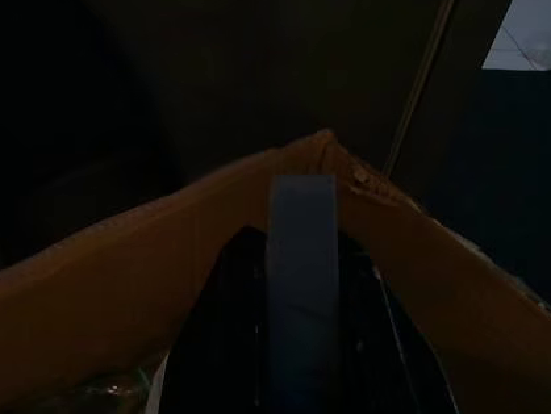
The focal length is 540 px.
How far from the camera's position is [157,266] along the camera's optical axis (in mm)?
421

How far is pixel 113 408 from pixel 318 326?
376mm

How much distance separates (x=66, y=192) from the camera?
17.03 inches

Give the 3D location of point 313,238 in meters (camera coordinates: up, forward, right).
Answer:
(-0.005, 0.084, 0.006)

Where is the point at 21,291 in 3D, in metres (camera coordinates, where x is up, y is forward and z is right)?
(-0.055, 0.349, -0.167)

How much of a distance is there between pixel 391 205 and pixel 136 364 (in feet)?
0.815

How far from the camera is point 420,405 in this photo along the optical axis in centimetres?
6.9

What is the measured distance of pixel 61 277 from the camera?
364 mm

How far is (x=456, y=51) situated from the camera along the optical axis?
0.519 m

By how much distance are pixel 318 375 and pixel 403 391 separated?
1.3cm

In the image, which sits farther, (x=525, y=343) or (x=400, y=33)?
(x=400, y=33)

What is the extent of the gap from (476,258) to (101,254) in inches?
10.57

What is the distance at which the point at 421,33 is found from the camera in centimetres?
50.7

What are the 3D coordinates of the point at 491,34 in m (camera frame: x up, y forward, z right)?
(0.163, 0.506, 0.203)

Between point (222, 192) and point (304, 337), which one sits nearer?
point (304, 337)

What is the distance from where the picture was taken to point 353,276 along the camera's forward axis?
83 mm

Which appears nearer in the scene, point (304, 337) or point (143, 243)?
point (304, 337)

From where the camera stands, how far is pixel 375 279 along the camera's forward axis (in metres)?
0.082

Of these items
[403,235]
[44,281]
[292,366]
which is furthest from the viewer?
[403,235]

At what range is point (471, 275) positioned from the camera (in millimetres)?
409

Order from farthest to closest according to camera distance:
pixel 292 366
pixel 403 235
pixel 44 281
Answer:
pixel 403 235
pixel 44 281
pixel 292 366

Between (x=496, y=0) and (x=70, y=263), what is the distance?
1.390ft
